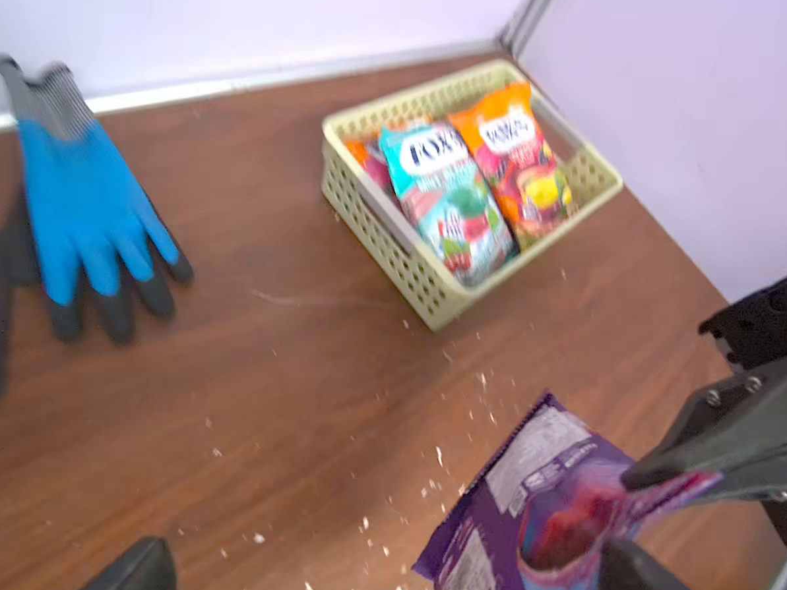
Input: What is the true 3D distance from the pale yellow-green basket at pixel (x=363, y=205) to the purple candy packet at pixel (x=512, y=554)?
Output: 31.3 centimeters
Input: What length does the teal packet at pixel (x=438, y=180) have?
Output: 15.6 centimeters
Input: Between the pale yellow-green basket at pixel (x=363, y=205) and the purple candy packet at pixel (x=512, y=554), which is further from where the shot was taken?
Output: The pale yellow-green basket
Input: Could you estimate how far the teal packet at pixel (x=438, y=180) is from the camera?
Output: 42.1 centimeters
